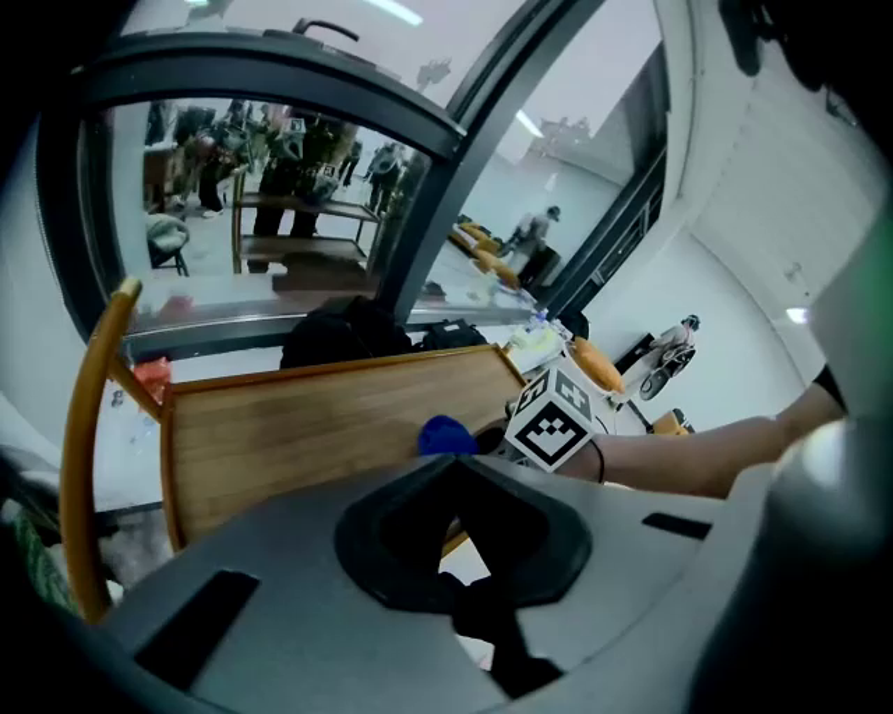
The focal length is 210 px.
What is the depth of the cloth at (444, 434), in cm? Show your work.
Physical size ≈ 6.9 cm
Edges: (418, 436), (470, 434)
Size in pixels = √((470 - 418)² + (436 - 434)²) = 52 px
Depth = focal length · physical size / size in pixels = 210 · 6.9 / 52 = 27.9 cm
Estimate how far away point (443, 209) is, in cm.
49.5
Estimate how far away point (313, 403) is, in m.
0.251
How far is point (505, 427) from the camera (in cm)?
28.0
